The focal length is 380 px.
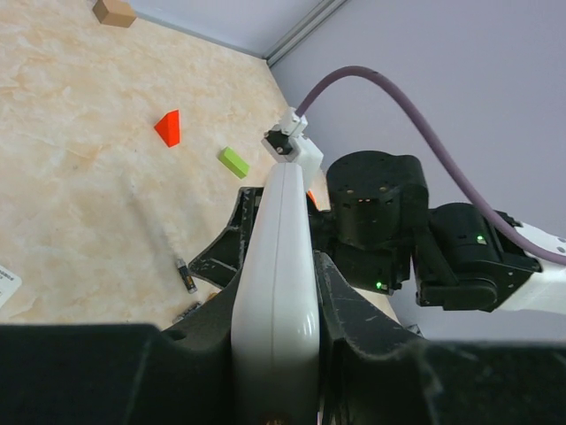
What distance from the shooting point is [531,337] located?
0.73 metres

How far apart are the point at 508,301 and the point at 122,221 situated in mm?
384

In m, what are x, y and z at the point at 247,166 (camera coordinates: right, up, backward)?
(-0.058, 0.075, -0.630)

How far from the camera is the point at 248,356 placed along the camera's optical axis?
0.226 ft

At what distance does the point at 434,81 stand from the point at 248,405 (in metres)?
0.82

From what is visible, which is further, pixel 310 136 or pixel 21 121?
pixel 310 136

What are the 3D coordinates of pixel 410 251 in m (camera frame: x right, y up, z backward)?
(0.103, -0.032, -0.305)

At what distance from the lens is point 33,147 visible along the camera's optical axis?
384mm

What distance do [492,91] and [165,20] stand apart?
61.8 cm

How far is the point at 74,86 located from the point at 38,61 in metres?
0.04

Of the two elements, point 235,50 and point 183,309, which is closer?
point 183,309

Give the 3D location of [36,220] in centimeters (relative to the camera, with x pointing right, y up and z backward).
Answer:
(-22.8, -0.8, -35.5)

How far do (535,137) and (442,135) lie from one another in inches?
6.43

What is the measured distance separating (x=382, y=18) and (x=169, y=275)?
2.303ft

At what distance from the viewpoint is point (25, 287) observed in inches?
12.76

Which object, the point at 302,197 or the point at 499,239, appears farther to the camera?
the point at 499,239

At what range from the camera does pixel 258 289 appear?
0.08 metres

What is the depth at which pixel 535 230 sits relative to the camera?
12.36 inches

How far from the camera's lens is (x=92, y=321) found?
0.35m

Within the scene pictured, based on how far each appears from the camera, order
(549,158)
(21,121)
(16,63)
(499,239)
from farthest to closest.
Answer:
(549,158) > (16,63) > (21,121) > (499,239)

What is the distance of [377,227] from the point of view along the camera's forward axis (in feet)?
0.89

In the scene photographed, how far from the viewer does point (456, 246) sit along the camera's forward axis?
0.29 m

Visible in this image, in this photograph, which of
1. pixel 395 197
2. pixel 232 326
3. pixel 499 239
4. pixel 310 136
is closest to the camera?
pixel 232 326
